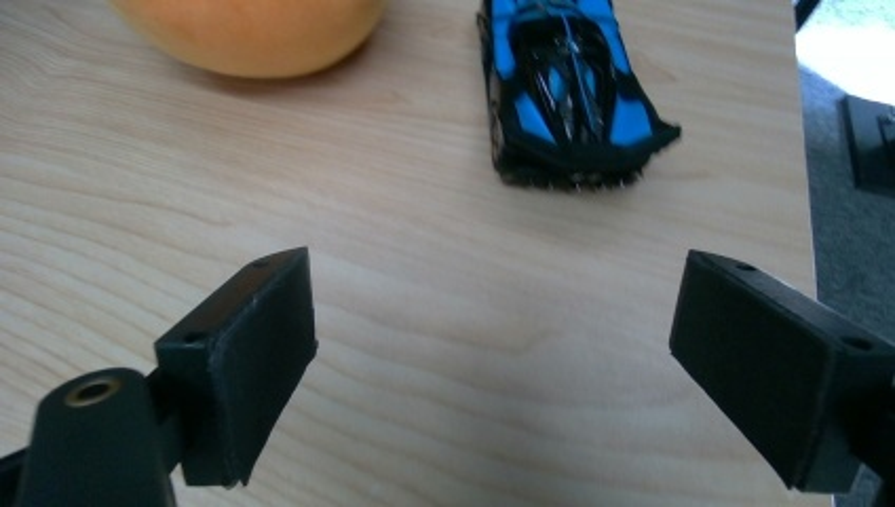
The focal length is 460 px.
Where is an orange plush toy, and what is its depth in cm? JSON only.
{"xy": [254, 32], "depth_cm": 18.6}
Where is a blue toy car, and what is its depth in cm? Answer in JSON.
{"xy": [566, 89], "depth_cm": 18.5}
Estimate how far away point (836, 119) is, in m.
1.09
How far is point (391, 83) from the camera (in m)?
0.23
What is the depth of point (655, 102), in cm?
22.8
